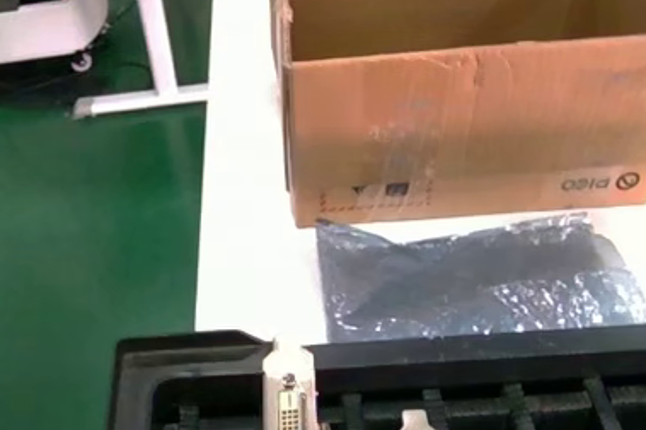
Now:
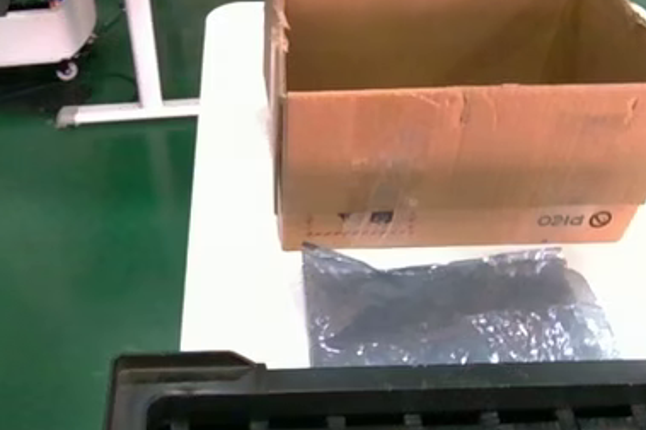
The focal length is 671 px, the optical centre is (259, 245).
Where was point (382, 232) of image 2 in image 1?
[399, 205]
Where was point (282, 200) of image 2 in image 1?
[293, 176]
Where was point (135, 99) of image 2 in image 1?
[150, 87]
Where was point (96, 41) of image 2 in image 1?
[109, 31]
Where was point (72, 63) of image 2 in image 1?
[86, 54]
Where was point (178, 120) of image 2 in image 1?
[194, 105]
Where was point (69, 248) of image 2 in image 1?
[90, 239]
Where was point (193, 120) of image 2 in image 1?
[205, 104]
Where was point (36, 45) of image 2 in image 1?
[50, 37]
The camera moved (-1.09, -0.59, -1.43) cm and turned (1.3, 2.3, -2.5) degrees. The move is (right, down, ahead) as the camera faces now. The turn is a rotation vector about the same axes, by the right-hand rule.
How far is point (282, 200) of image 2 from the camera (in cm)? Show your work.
Same point in image 1: (293, 176)
Lens distortion: small
Corrected for the turn = (293, 176) rotated by (-1.3, -2.3, 2.5) degrees = (269, 192)
Shift in x = 269 − 282 = -13 px
Pixels from centre = 269 − 259 = 10 px
Depth = (focal length × move right − pixels from centre × move ahead) / shift = (671 × (-1.09) − 10 × (-1.43)) / (-13) = (-731.39 − (-14.3)) / (-13) = -717.09 / (-13) = 55.2 cm
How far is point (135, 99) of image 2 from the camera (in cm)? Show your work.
Same point in image 1: (150, 87)
Lens distortion: small
Corrected for the turn = (150, 87) rotated by (-1.3, -2.3, 2.5) degrees = (130, 97)
Shift in x = 130 − 135 = -5 px, too small to triangulate
Depth by eye ≈ 199.5 cm
